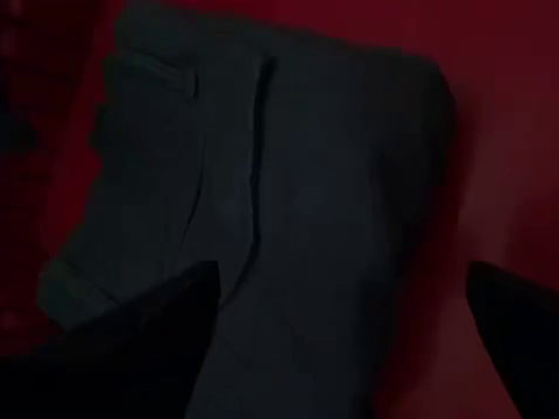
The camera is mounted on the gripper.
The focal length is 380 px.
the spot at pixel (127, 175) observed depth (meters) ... 0.235
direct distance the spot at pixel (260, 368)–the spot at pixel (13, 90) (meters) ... 0.302
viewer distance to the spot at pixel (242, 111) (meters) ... 0.174
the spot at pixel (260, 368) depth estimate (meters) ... 0.169
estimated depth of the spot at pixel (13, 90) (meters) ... 0.318
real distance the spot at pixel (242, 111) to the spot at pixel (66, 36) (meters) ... 0.239
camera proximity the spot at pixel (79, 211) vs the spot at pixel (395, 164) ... spot at pixel (395, 164)
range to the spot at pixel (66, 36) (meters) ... 0.324
